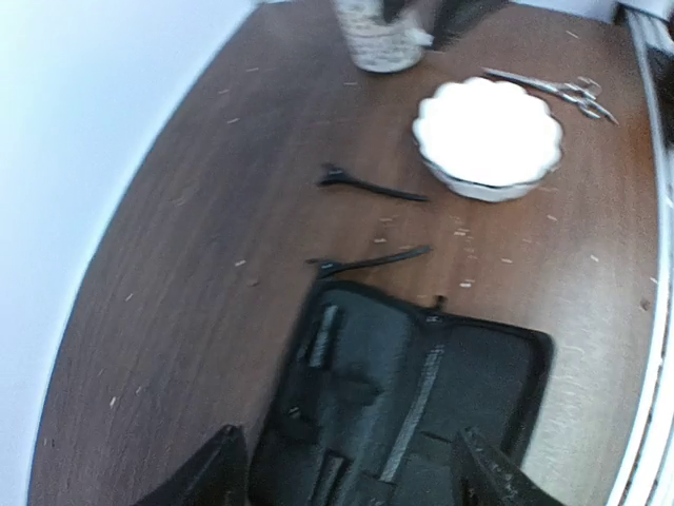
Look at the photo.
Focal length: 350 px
Question: From the camera's view, to catch the thin black clip @ (335, 174) before it topples sideways into the slim silver scissors @ (581, 92), put the support on its right or left side?
Answer: right

Question: If a person looks straight into the lens, is the thin black clip @ (335, 174) on their right side relative to the slim silver scissors @ (581, 92)?
Answer: yes

